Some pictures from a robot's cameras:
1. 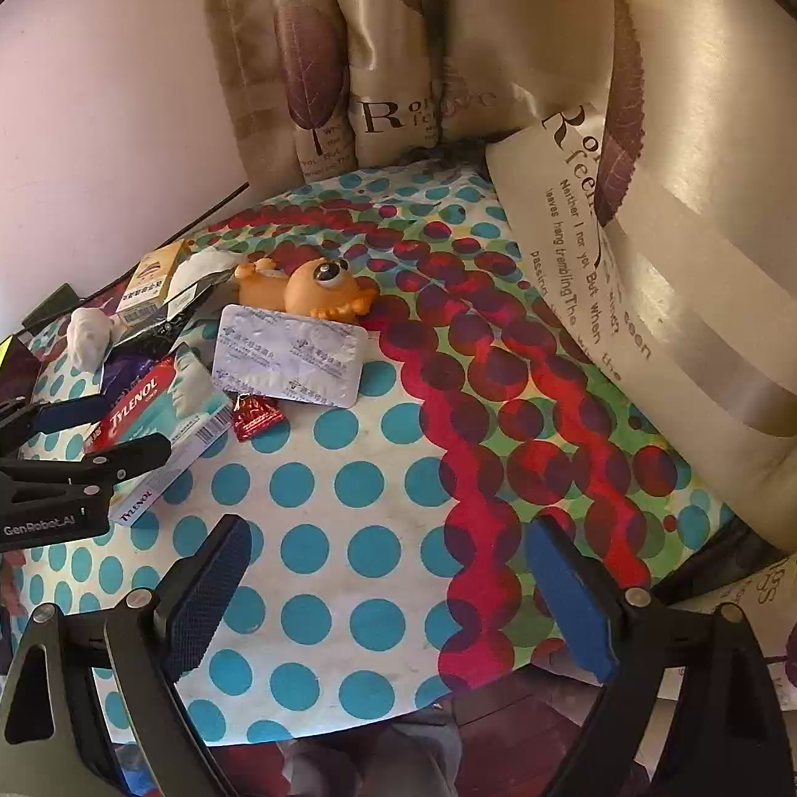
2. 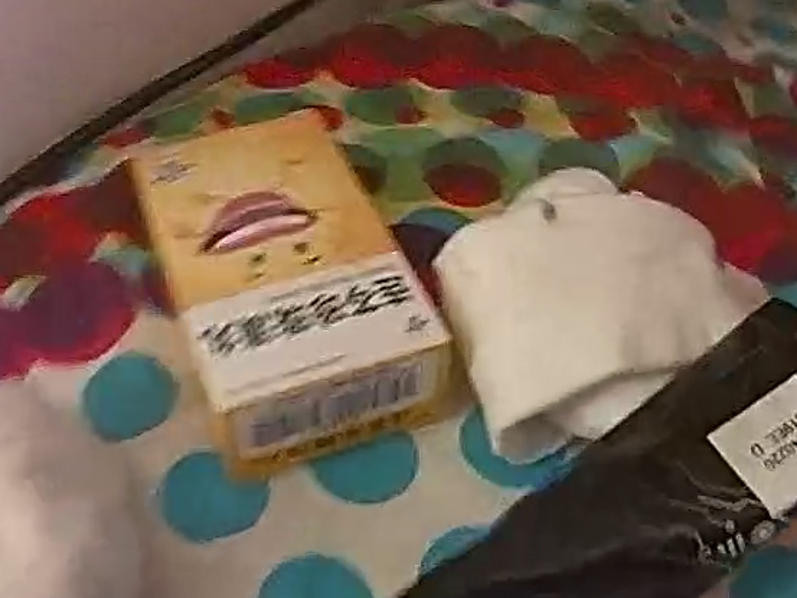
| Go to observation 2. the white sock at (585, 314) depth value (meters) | 0.175 |
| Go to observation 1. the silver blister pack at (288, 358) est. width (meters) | 0.044 |
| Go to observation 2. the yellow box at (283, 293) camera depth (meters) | 0.185 |
